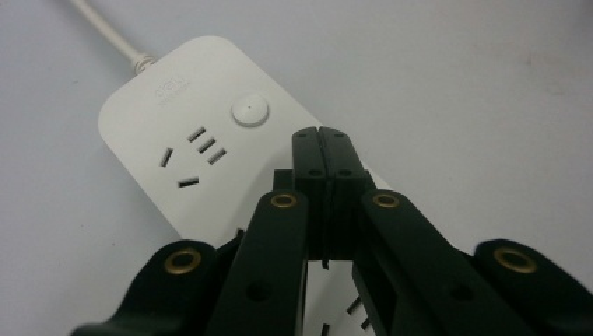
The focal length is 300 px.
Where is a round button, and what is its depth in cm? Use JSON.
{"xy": [249, 111], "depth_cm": 12.1}
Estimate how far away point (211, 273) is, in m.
0.060
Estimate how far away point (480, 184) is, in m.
0.145
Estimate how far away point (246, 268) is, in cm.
5.6
